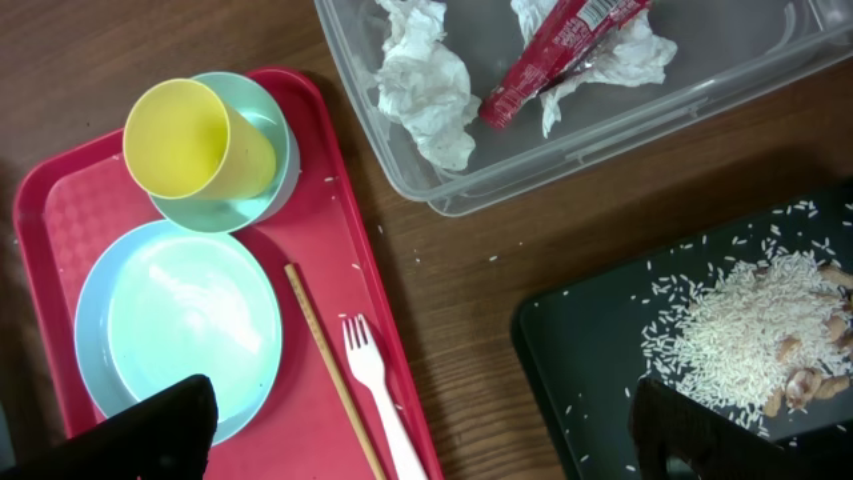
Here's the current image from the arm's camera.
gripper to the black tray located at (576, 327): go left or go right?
right

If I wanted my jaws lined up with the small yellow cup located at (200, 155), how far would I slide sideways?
163 mm left

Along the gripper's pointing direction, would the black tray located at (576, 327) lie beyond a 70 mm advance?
yep

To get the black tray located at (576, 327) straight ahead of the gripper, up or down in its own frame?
down

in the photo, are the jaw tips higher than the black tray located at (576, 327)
nope

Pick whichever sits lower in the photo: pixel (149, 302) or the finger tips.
the finger tips

